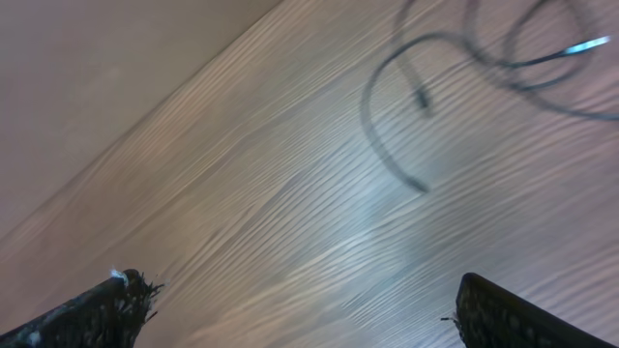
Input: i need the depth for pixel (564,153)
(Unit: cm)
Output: approx. 38.1 cm
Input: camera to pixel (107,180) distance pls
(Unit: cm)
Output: approx. 59.5 cm
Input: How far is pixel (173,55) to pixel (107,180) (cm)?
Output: approx. 28.1 cm
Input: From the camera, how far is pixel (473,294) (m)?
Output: approx. 0.088 m
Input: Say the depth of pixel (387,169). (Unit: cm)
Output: approx. 44.2 cm
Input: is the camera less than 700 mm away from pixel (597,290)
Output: yes
